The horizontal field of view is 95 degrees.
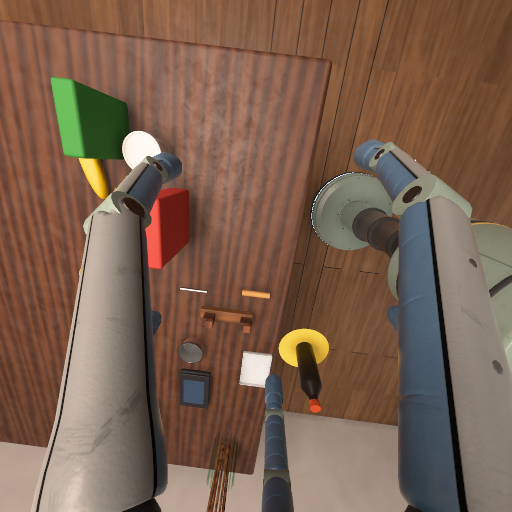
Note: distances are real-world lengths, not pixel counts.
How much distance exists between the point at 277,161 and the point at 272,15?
1.111 m

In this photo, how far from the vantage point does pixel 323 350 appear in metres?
0.932

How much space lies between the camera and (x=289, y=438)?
2089mm

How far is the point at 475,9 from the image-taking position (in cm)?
116.1

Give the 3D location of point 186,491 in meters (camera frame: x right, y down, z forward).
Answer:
(-0.505, 1.713, 1.682)

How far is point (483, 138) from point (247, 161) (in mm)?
1578

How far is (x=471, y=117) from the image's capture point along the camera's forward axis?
132.9 cm

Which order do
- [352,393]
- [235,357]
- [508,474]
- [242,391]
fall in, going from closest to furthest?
[508,474] → [235,357] → [242,391] → [352,393]

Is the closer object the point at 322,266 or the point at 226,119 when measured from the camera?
the point at 226,119

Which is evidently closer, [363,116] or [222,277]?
[222,277]

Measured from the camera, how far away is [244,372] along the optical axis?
999mm

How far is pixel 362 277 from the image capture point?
1.734 m

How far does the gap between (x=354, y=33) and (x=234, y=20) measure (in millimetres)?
638

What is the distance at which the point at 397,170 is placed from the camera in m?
0.082

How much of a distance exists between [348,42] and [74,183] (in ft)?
4.891

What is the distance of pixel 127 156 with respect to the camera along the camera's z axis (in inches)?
24.34

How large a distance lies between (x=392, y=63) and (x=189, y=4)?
1124 millimetres

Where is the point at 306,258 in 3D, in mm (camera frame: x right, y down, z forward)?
(371, 18, 1701)

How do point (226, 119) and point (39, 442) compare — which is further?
point (39, 442)

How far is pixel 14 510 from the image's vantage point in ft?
4.931

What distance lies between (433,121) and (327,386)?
219.2 centimetres

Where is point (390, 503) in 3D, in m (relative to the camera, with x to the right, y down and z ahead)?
(1.018, 1.874, 1.751)

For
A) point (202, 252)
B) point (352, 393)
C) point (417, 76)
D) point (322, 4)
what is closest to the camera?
point (202, 252)
